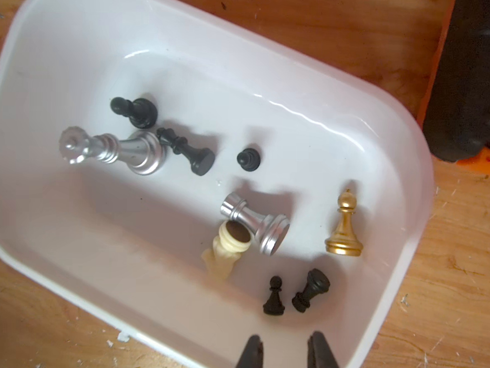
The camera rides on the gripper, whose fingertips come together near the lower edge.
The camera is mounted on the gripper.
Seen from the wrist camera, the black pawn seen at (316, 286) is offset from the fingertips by 1.9 cm to the right.
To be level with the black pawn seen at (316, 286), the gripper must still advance 8.5 cm.
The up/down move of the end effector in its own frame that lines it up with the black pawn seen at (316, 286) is 5.6 cm down.
